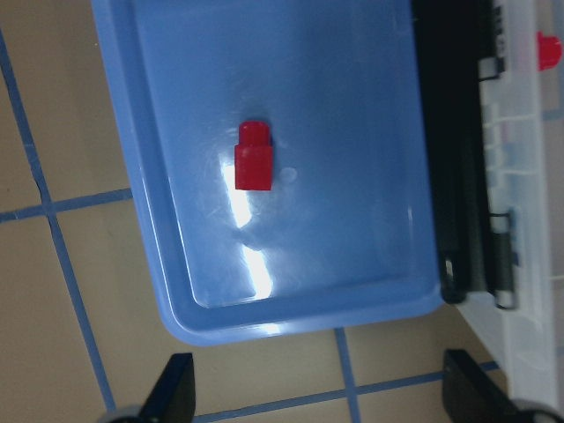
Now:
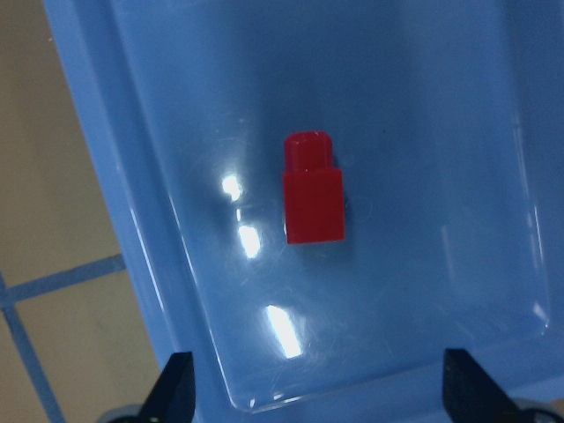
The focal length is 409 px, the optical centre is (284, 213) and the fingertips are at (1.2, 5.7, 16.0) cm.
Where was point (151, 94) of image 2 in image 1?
[157, 87]
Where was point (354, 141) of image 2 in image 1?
[288, 131]
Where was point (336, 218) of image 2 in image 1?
[266, 177]
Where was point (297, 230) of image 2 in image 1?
[241, 181]
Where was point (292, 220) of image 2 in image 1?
[238, 175]
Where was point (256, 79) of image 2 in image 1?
[226, 84]
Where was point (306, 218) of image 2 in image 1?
[247, 174]
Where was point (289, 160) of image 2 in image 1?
[241, 138]
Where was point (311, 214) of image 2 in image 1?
[251, 172]
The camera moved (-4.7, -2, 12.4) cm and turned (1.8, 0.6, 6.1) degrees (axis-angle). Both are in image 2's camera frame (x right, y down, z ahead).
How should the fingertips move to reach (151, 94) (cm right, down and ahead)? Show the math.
Same point in image 1: (157, 87)
Lens distortion: small, but the shift is too small to rely on once the turn is undone
Depth ≈ 22.5 cm
Right of the camera = (x − centre x) × depth / focal length = (151 − 284) × 22.5 / 409 = -7.3 cm
Down from the camera = (y − centre y) × depth / focal length = (94 − 213) × 22.5 / 409 = -6.5 cm
From the fingertips = (right, down, depth) − fingertips = (-7.3, -6.5, 22.5) − (1.2, 5.7, 16.0) = (-8.5, -12.2, 6.5) cm
Between the fingers? no
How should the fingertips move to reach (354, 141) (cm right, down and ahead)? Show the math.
Same point in image 1: (288, 131)
Lens distortion: small
With the camera's turn undone = (288, 131) rotated by (-1.8, -0.6, -6.1) degrees = (276, 145)
Parallax in x = 276 − 354 = -78 px
Pixels from centre = 276 − 284 = -8 px
Depth = (focal length × move right − pixels from centre × move ahead) / parallax = (409 × (-4.7) − (-8) × 12.4) / (-78) = (-1922.3 − (-99.2)) / (-78) = -1823.1 / (-78) = 23.4 cm
Right of the camera = (x − centre x) × depth / focal length = (354 − 284) × 23.4 / 409 = 4.0 cm
Down from the camera = (y − centre y) × depth / focal length = (141 − 213) × 23.4 / 409 = -4.1 cm
From the fingertips = (right, down, depth) − fingertips = (4.0, -4.1, 23.4) − (1.2, 5.7, 16.0) = (2.8, -9.8, 7.4) cm
Between the fingers? no
